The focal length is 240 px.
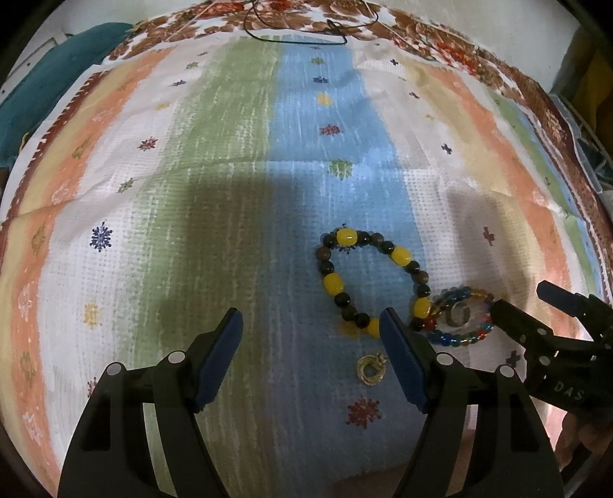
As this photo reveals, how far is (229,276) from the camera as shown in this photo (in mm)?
139

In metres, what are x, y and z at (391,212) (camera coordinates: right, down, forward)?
(0.062, -0.031, 0.171)

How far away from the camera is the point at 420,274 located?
151 millimetres

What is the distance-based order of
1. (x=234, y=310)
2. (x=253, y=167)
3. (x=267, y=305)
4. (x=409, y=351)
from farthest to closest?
(x=253, y=167) → (x=267, y=305) → (x=234, y=310) → (x=409, y=351)

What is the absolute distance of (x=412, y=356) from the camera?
0.07 meters

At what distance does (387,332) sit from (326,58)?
38.3 cm

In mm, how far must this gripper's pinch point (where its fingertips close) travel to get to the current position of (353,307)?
29

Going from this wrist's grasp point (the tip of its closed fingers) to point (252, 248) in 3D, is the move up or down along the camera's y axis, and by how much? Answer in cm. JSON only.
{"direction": "up", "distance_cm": 3.8}

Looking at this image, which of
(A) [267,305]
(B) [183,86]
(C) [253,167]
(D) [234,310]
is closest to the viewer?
(D) [234,310]

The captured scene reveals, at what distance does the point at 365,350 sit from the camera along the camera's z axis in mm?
133

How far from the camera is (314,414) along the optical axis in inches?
4.48

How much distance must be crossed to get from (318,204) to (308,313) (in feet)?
0.25

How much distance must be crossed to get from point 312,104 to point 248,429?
0.931 ft

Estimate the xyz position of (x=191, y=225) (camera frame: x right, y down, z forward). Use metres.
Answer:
(-0.082, -0.019, 0.148)

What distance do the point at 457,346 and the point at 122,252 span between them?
25.2cm

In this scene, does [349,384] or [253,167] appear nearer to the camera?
[349,384]

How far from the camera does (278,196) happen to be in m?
0.17

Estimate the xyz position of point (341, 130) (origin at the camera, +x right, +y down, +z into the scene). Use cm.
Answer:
(2.9, -11.7, 20.2)

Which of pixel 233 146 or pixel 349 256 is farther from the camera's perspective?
pixel 233 146

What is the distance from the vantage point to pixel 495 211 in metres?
0.19

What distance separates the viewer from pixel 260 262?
0.479 feet

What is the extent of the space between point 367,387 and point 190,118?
28.0 cm

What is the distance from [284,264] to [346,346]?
0.06 m

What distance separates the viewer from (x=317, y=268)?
0.15 meters

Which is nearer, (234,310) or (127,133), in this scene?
(234,310)

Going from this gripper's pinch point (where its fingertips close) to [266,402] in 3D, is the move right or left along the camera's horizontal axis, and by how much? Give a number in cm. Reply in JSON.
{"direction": "left", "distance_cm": 2.5}

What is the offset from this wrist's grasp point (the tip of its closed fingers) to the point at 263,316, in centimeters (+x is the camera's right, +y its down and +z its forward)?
(-2.8, 0.3, 0.3)
